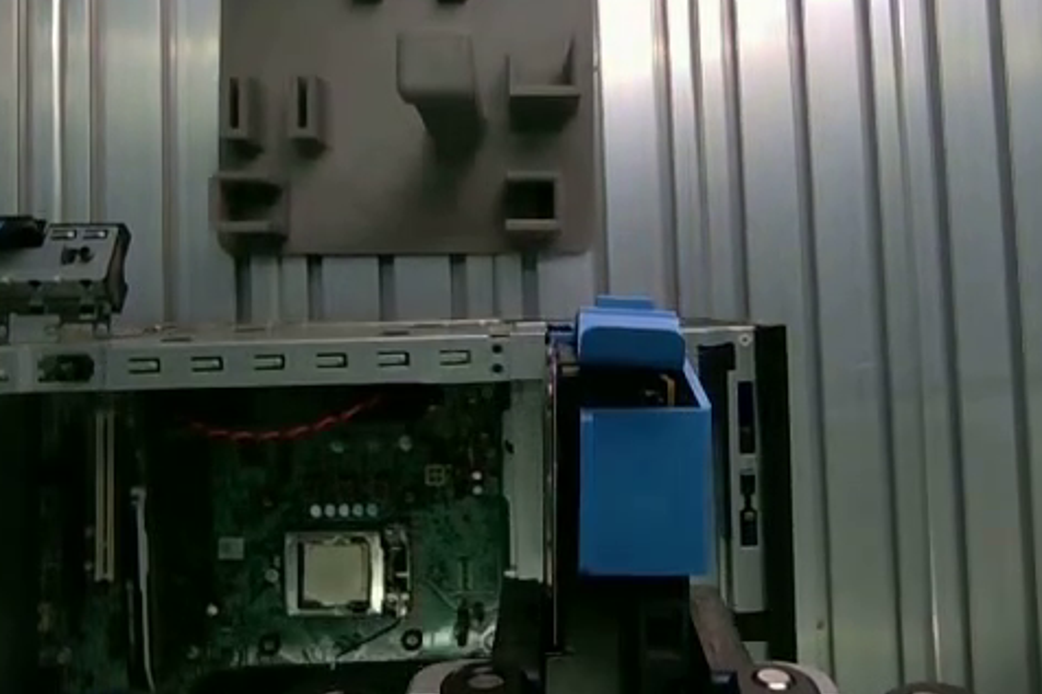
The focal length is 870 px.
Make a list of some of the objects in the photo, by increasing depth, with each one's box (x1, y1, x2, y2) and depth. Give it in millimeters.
- round metal part: [753, 668, 795, 692], 111 mm
- blue plastic bracket: [576, 298, 714, 578], 128 mm

